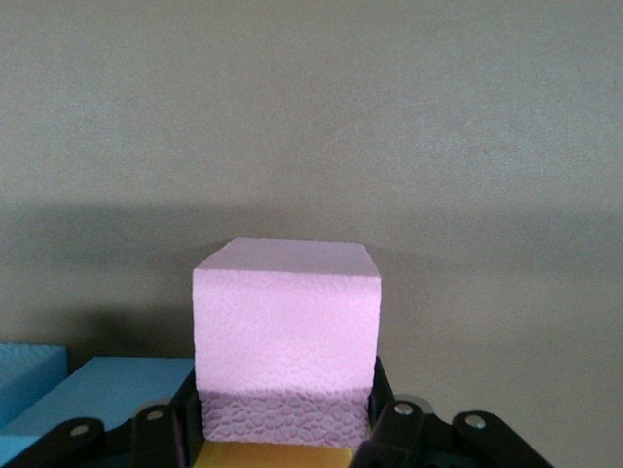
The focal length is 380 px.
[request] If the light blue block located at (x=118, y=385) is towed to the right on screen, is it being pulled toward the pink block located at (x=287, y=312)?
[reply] yes
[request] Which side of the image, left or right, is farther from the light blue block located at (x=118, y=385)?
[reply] right
